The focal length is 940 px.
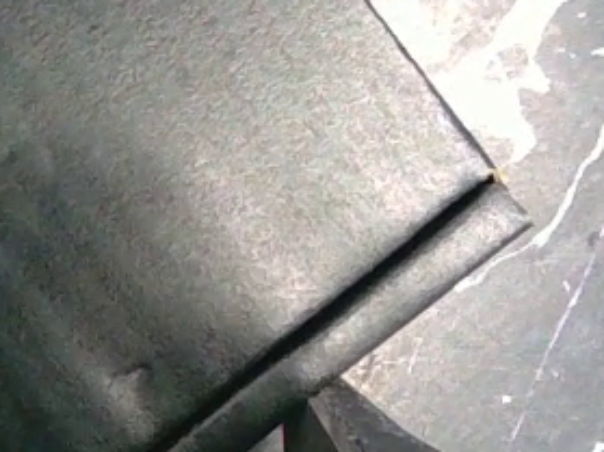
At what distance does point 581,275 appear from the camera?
0.575ft

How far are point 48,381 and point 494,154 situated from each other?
0.089 metres

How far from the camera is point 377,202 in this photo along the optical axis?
12.7cm

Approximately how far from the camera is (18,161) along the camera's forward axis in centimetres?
11.8

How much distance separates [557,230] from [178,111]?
8.1 centimetres

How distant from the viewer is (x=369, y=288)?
5.01 inches

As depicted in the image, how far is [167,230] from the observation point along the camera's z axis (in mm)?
122

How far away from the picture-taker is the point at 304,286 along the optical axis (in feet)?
0.412

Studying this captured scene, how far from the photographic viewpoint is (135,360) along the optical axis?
4.79 inches

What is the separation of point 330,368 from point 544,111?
0.233 ft

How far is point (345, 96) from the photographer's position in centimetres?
12.6

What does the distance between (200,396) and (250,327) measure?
0.011m

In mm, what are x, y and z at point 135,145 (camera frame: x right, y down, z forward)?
(-22, -10, 121)

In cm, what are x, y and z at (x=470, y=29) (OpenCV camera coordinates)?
(2.8, -3.3, 16.8)

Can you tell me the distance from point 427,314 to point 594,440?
40mm

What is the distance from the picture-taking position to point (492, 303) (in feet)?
0.561

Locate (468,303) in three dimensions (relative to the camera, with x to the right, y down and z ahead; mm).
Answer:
(28, 14, 170)
